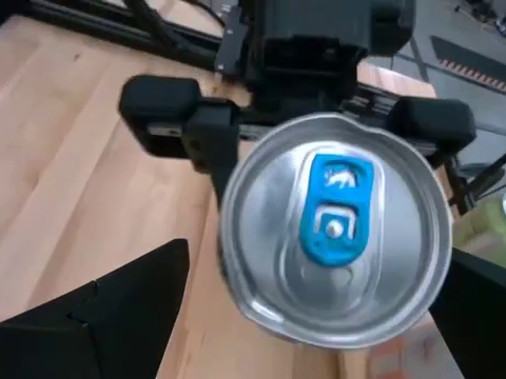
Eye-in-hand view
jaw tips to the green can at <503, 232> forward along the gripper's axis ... 17.5 cm
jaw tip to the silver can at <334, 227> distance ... 3.6 cm
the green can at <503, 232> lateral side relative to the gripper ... right
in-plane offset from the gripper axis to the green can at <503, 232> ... right 19.5 cm, down 8.6 cm
